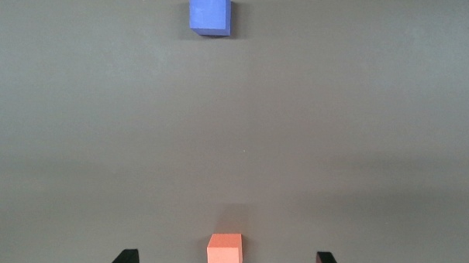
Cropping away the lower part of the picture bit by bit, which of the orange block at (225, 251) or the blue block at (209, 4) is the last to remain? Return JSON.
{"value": "the blue block"}
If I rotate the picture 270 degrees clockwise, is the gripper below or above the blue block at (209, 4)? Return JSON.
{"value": "above"}
